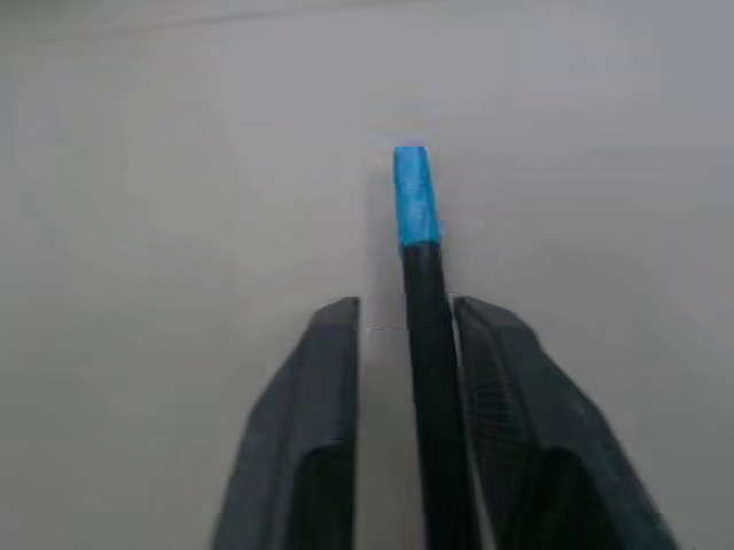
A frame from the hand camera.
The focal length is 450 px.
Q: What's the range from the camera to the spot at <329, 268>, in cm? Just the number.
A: 12
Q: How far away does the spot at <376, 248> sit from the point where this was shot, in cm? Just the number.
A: 12
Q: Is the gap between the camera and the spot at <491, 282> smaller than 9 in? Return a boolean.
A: True
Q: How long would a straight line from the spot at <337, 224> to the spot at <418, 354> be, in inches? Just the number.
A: 2
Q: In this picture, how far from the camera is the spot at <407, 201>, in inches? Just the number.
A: 4
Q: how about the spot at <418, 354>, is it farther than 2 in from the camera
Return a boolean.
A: True
